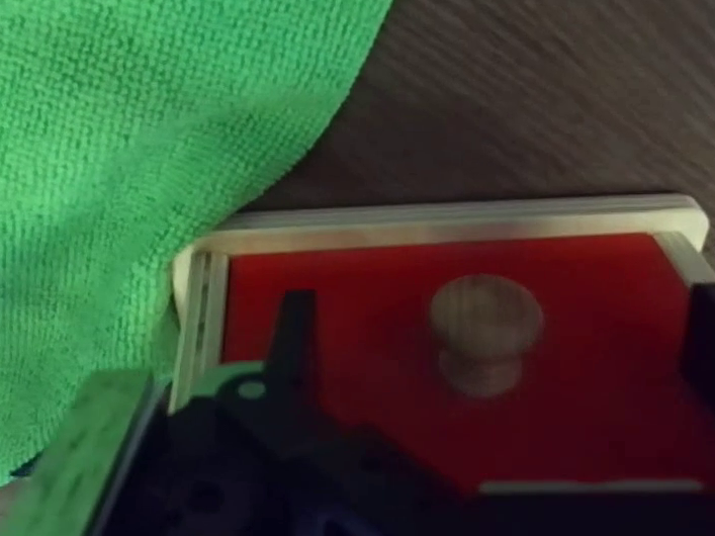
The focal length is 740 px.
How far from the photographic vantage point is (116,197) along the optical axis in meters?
0.194

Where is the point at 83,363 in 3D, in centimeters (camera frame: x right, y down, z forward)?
(-8.1, 2.8, 22.3)

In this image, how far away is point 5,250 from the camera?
0.655ft

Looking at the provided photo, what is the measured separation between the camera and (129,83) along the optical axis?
174 mm

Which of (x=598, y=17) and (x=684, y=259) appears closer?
(x=598, y=17)

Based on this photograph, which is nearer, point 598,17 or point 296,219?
point 598,17

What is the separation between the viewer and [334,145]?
0.635ft

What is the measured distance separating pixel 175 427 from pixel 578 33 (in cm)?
12.9

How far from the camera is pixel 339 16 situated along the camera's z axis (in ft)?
0.551

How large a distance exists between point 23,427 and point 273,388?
0.152 metres

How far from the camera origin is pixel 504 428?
6.10 inches

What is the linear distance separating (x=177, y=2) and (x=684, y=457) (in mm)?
144

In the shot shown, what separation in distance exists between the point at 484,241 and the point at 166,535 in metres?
0.120

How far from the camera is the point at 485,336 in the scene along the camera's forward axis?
0.512 ft

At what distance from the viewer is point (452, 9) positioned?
6.71 inches

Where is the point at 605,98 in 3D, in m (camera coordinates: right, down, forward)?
(0.064, -0.044, 0.187)

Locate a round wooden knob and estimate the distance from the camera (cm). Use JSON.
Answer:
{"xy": [484, 317], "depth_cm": 16.0}

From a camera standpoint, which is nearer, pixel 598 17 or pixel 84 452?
pixel 84 452
